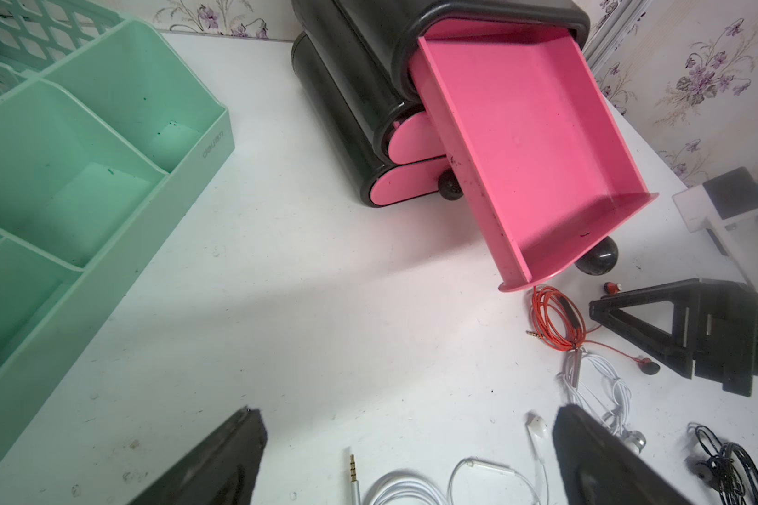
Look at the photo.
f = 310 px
<question>Compared with the jaws, is the mint file rack at <94, 164> on the left or the right?</question>
<answer>left</answer>
<question>do i go right to grab the pink drawer at <524, 140>?</question>
<answer>yes</answer>
<question>How far away along the pointing direction is the mint file rack at <94, 164> from the gripper fingertips?</question>
<answer>about 166 mm</answer>
<question>In the wrist-mounted camera's picture, how far above or below the tool's aim does the mint file rack at <94, 164> appear?</question>
<answer>up: 36 mm</answer>
<question>How much should the hand move up or down, in its own frame, to line up with the pink drawer at <524, 140>?</question>
<answer>up: 47 mm</answer>
